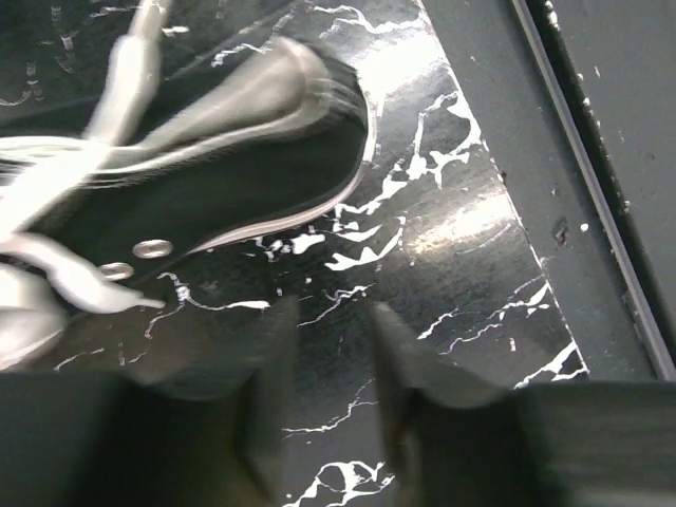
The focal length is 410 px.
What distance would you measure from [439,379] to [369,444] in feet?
0.478

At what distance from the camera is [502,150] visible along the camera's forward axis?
178 mm

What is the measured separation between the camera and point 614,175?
0.178 m

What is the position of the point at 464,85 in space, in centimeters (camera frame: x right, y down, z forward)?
(5.3, -7.3, 17.4)

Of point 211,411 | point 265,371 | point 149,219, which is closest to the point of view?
point 211,411

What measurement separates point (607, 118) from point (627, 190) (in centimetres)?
3.3

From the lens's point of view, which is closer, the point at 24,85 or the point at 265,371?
the point at 265,371

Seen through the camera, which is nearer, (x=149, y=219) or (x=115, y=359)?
(x=149, y=219)

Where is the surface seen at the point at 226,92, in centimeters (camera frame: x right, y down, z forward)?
(-3.0, -4.4, 11.0)

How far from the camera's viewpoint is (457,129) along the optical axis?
0.173m

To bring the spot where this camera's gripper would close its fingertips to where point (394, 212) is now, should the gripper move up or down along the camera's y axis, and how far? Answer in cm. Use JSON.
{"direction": "up", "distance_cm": 3.9}

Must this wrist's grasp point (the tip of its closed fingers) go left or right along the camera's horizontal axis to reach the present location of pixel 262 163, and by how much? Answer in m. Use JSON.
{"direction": "left", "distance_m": 0.021}

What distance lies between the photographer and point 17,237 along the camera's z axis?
119 mm

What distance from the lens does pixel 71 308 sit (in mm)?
149

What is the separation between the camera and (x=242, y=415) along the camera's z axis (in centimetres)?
7.6

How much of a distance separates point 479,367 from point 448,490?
0.148 meters

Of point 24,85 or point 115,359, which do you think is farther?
point 115,359

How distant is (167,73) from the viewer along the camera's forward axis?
0.164 m

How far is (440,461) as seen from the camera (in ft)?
0.190

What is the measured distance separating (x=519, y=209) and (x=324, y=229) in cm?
8.8

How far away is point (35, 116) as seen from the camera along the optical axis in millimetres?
164

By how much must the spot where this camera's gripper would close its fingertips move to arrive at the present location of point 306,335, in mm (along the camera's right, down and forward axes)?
(-13, 17, 43)

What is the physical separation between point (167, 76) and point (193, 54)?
1.4cm

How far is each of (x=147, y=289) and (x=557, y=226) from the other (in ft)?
0.617

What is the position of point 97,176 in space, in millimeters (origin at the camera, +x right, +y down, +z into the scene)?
(-68, -23, 115)

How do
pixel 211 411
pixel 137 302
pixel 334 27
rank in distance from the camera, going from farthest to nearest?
pixel 137 302
pixel 334 27
pixel 211 411

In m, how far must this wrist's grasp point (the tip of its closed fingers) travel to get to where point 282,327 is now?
0.031
